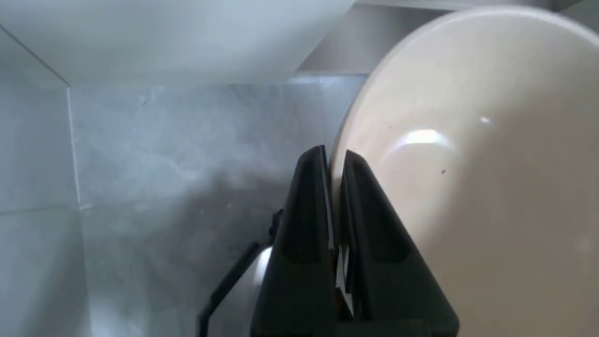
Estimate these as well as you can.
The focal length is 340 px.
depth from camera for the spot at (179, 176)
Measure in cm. Roughly 75.2 cm.
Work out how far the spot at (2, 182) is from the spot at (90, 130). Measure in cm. approx 28.3 cm
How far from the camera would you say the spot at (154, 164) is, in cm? Around 73.6 cm.
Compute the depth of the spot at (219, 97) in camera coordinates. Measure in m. 0.784 m.
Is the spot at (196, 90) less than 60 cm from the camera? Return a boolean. False
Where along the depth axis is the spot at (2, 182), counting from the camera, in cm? Looks like 43.5 cm.
